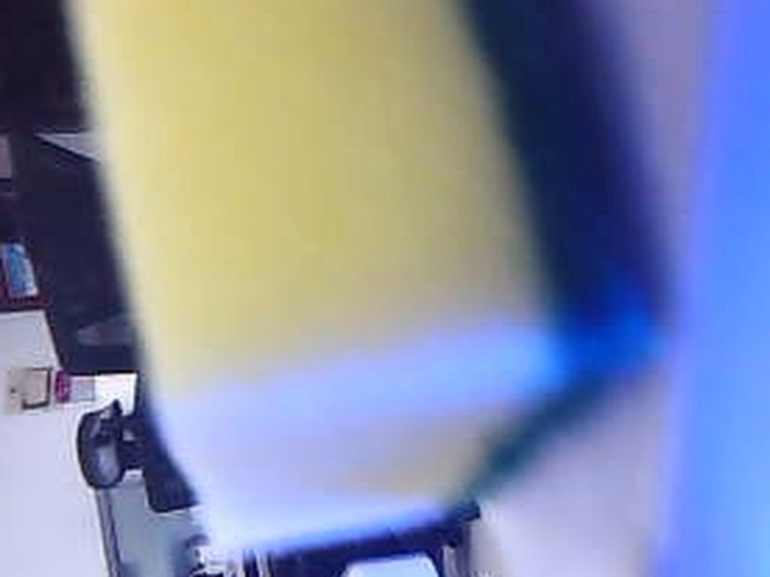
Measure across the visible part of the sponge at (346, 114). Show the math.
Actual size: about 3.4 cm
Opposite edges: (100, 166), (600, 62)
Apparent size = sqrt((600 - 100)^2 + (166 - 62)^2) = 511 px
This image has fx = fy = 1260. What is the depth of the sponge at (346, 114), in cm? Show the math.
Distance = focal length * actual size / apparent size = 1260 * 3.4 / 511 = 8.4 cm
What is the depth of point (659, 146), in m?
0.078
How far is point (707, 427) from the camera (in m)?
0.087
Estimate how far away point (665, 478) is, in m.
0.089
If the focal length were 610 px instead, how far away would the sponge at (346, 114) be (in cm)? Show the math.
Distance = focal length * actual size / apparent size = 610 * 3.4 / 511 = 4.1 cm
